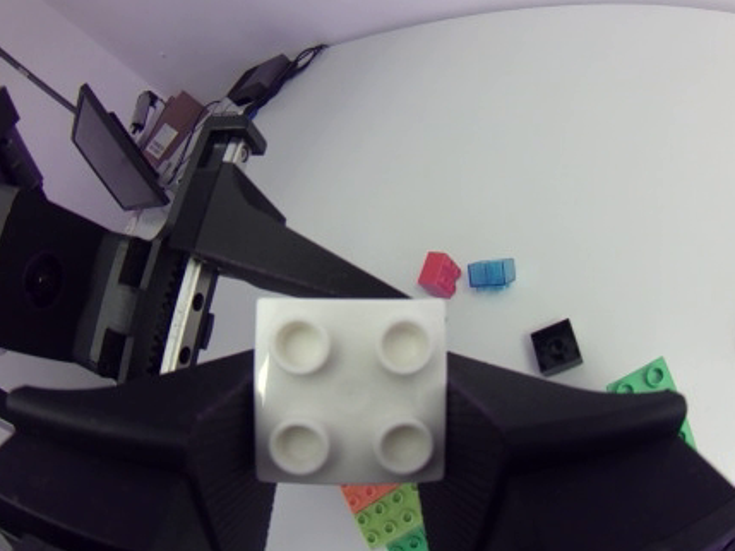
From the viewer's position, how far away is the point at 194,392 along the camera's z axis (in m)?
0.06

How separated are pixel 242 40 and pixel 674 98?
1.22m

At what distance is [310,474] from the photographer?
7.2cm

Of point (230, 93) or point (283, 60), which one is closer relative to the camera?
point (283, 60)

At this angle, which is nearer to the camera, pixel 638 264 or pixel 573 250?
pixel 638 264

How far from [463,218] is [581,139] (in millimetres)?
148

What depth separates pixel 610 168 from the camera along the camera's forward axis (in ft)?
0.97

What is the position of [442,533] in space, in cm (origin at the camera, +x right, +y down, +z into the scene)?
(1.7, 5.7, 7.1)

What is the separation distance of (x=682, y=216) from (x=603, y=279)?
0.09 metres

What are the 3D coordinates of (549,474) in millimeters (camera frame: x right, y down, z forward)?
(23, 26, 41)

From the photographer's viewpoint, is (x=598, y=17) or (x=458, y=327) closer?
(x=458, y=327)

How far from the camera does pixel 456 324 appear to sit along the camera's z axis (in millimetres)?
332

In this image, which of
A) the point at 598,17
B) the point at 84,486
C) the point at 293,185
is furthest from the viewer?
the point at 293,185

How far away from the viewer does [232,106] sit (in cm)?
113.8

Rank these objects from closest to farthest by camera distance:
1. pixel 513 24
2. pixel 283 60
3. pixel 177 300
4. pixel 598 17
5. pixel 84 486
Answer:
pixel 84 486 < pixel 177 300 < pixel 598 17 < pixel 513 24 < pixel 283 60

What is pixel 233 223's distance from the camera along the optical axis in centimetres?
10.8

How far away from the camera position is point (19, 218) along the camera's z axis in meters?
0.07

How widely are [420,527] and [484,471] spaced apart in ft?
0.72

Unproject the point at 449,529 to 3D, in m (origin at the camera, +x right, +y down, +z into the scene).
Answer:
(0.017, 0.053, 0.067)

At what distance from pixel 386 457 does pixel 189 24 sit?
1.55m

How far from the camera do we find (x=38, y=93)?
64.61 inches

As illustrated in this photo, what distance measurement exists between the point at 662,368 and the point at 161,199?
38.58 inches

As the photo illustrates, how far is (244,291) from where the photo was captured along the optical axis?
22.19 inches
